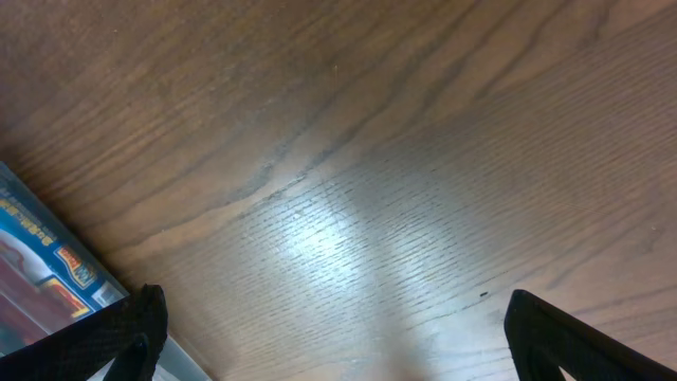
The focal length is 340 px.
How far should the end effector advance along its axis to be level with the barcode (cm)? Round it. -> about 13 centimetres
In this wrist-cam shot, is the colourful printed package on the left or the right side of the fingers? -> left
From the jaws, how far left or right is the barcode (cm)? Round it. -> 17 centimetres left
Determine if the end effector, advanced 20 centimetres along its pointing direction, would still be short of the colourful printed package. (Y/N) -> N
